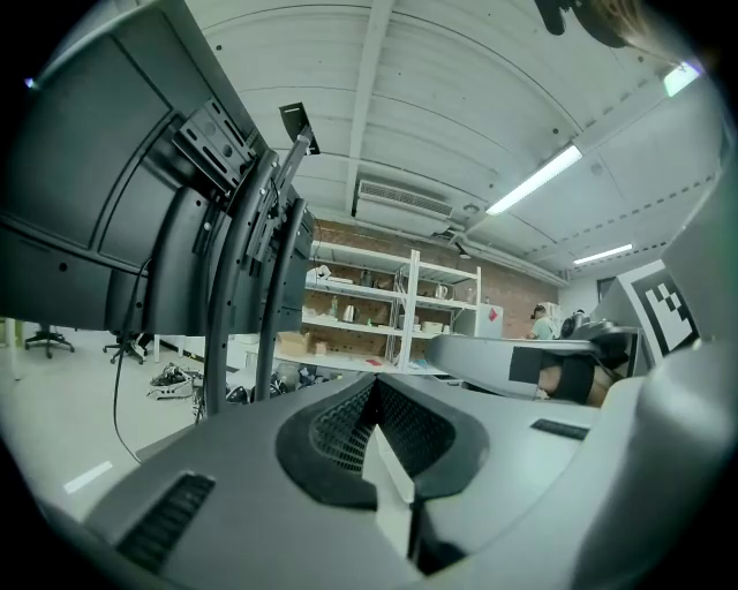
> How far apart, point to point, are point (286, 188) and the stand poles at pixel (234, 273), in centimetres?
About 36.9 centimetres apart.
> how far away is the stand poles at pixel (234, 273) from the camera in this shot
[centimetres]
That's 31.8 centimetres.
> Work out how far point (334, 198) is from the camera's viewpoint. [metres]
2.528 metres from the camera.
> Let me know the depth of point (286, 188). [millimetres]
The depth is 509 millimetres.
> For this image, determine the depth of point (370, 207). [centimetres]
The camera is 223.5 centimetres from point (370, 207).
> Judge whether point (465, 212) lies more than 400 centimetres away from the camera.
No
